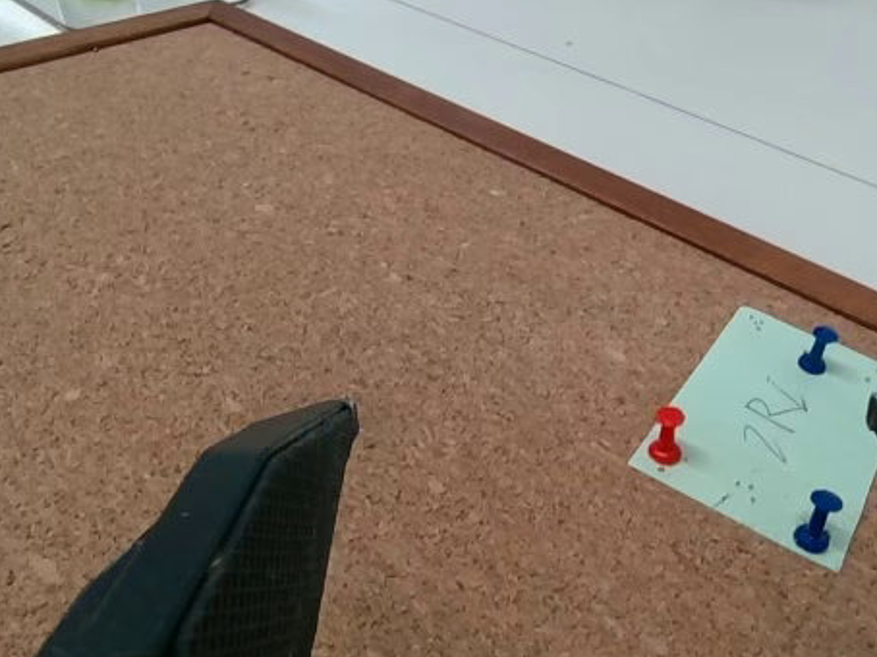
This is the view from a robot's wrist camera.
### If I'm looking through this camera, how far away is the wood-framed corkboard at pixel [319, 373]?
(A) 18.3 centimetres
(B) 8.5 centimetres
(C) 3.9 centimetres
A

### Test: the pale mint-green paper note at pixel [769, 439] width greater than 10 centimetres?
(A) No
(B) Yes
A

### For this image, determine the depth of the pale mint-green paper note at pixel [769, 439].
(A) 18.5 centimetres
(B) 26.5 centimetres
A

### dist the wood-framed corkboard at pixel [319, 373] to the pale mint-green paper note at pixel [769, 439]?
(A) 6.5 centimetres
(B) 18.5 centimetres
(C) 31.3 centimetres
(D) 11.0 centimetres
D

